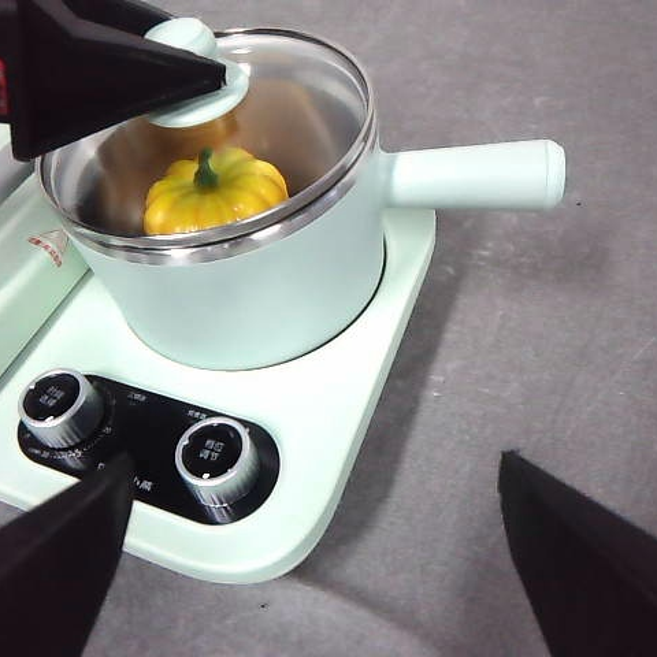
Before grasping the yellow pumpkin near x=222, y=188, does the gripper need to go left?
Yes.

Forward distance along the gripper's axis, fingertips to the yellow pumpkin near x=222, y=188, in mm?
212 millimetres.

In image space from the wrist cam, does the gripper go up or down toward the yellow pumpkin near x=222, y=188?
Up.

